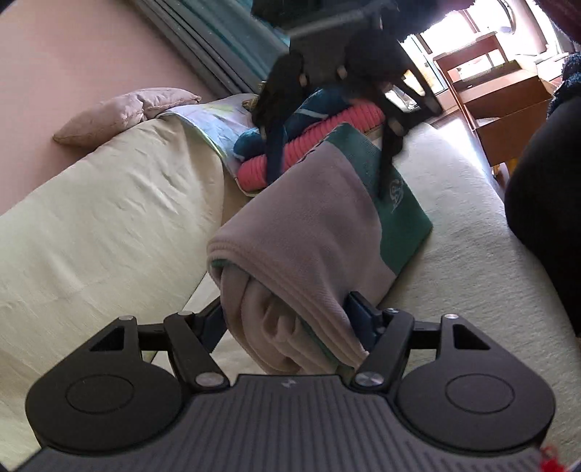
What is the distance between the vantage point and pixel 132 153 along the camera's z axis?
59.0 cm

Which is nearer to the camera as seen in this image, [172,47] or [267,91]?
[267,91]

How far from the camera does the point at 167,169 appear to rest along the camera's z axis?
640 millimetres

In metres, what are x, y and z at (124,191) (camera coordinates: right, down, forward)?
(-0.381, -0.114, 0.525)

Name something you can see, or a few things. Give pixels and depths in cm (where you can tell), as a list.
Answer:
- pink pillow (124,112): 60.7 cm
- cream-covered cushion ridge (109,203): 48.7 cm
- pink ribbed roll (310,136): 71.8 cm
- shopping bag (319,224)

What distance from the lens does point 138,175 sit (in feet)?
1.87

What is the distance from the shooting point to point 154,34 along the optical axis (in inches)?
46.66

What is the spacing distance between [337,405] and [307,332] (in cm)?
7.5

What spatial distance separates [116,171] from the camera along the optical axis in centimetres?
53.4

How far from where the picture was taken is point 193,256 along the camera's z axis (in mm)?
589

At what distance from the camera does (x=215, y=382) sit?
60mm

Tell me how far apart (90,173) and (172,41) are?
1.40 meters

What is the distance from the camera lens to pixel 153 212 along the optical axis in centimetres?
55.7

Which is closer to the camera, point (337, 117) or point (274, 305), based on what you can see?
point (274, 305)

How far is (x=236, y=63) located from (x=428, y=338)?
5.802 ft

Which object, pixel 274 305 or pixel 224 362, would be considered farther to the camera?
pixel 224 362

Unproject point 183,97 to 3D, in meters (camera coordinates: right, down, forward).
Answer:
(-0.387, -0.513, 0.817)

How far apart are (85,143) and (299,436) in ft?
2.96
